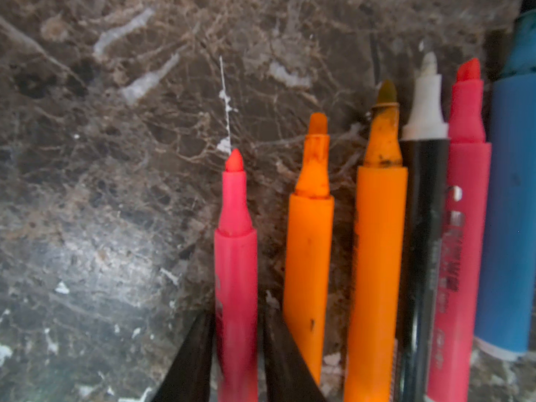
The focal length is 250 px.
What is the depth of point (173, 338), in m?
0.098
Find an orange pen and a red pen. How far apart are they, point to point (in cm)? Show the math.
Orange pen: pixel (311, 206), depth ≈ 8.0 cm
Red pen: pixel (235, 234), depth ≈ 8.0 cm
Difference in the image plane ≈ 2.6 cm
Depth difference = 8.0 - 8.0 = 0.0 cm
Distance = √(difference in the image plane² + depth difference²) = √(2.6² + 0.0²) = 2.6 cm
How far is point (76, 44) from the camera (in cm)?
8.3
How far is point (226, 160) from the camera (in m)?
0.091
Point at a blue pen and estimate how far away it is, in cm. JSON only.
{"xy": [524, 94], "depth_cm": 8.3}
